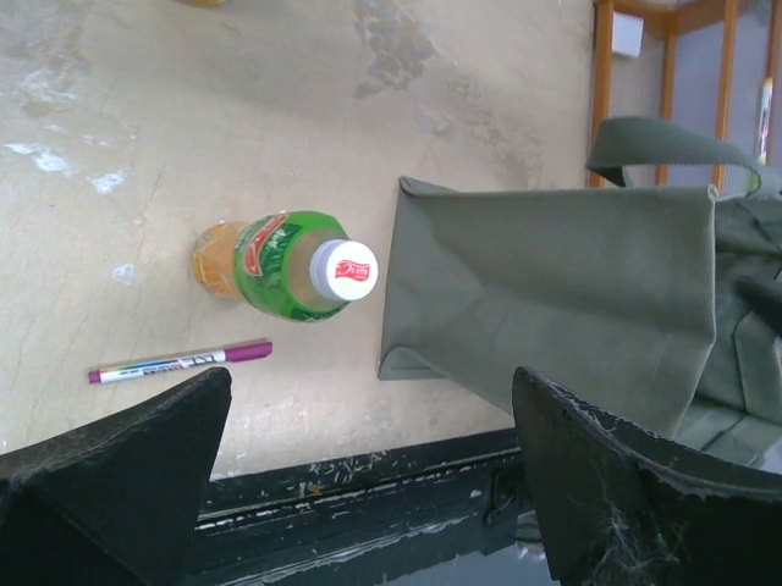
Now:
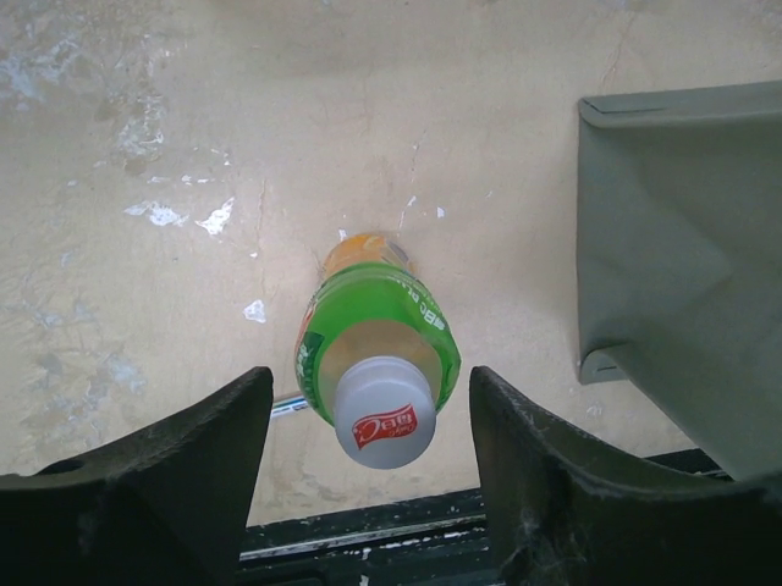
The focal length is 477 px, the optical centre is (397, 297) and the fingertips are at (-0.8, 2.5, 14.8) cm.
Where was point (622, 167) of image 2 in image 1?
[423, 224]
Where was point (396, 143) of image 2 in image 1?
[278, 167]
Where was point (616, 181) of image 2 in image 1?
[418, 232]
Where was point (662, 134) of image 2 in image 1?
[454, 203]
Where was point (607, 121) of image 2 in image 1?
[418, 192]
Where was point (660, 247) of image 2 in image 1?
[443, 277]
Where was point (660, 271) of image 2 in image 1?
[442, 293]
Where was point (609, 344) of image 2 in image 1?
[404, 345]
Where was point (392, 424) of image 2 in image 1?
[357, 271]
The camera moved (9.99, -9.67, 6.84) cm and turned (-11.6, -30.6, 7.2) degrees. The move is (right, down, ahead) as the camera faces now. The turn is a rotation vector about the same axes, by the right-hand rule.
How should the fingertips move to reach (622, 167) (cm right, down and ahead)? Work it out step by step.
Match in image 1: (423, 224)
Lens distortion: small
With the camera's turn undone = (423, 224) rotated by (11.6, 30.6, -7.2) degrees = (707, 70)
Shift in y = 70 - 167 = -97 px
Pixels from centre = 70 - 297 = -227 px
Depth = (focal length * move down - pixels from centre * move ahead) / shift = (477 * (-9.67) - (-227) * 6.84) / (-97) = (-4612.59 - (-1552.68)) / (-97) = -3059.91 / (-97) = 31.5 cm
Right of the camera = (x - centre x) * depth / focal length = (622 - 397) * 31.5 / 477 = 14.9 cm
Down from the camera = (y - centre y) * depth / focal length = (167 - 297) * 31.5 / 477 = -8.6 cm
From the fingertips = (right, down, depth) - fingertips = (14.9, -8.6, 31.5) - (-0.8, 2.5, 14.8) = (15.7, -11.1, 16.7) cm
Would the fingertips close on that exact spot? no
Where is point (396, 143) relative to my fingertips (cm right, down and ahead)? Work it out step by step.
Match in image 1: (278, 167)
Lens distortion: small
With the camera's turn undone = (278, 167) rotated by (11.6, 30.6, -7.2) degrees = (516, 54)
Shift in x = 516 - 396 = 120 px
Pixels from centre = 516 - 397 = 119 px
Depth = (focal length * move right - pixels from centre * move ahead) / shift = (477 * 9.99 - 119 * 6.84) / 120 = (4765.23 - 813.96) / 120 = 3951.27 / 120 = 32.9 cm
Right of the camera = (x - centre x) * depth / focal length = (396 - 397) * 32.9 / 477 = -0.1 cm
Down from the camera = (y - centre y) * depth / focal length = (143 - 297) * 32.9 / 477 = -10.6 cm
From the fingertips = (right, down, depth) - fingertips = (-0.1, -10.6, 32.9) - (-0.8, 2.5, 14.8) = (0.7, -13.1, 18.1) cm
Would the fingertips close on that exact spot? no
